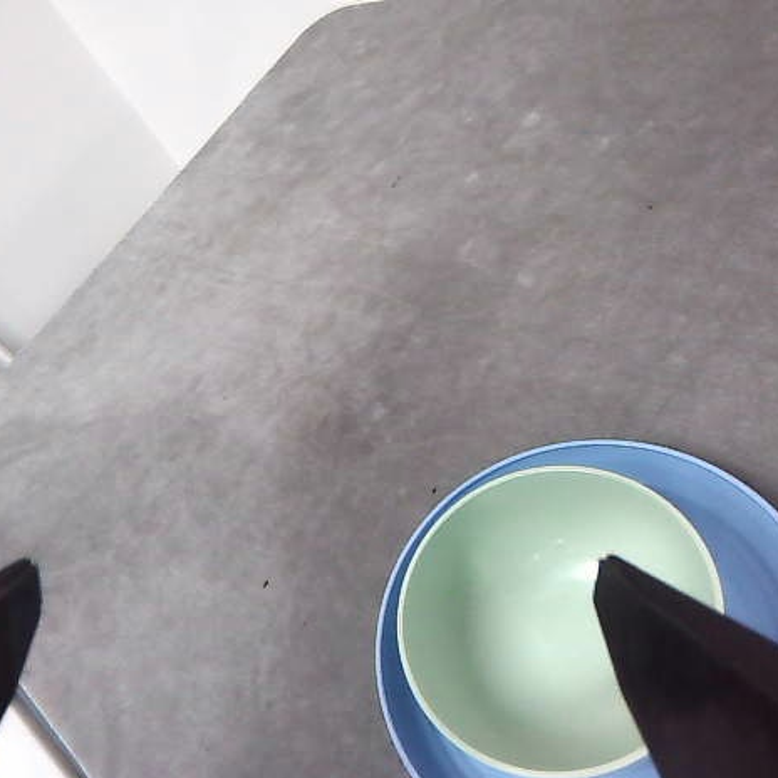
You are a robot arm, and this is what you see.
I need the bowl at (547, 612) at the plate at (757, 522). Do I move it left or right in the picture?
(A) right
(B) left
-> A
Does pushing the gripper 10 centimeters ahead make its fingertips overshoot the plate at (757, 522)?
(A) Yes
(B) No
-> B
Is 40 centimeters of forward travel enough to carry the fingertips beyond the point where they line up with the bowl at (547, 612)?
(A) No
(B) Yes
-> B
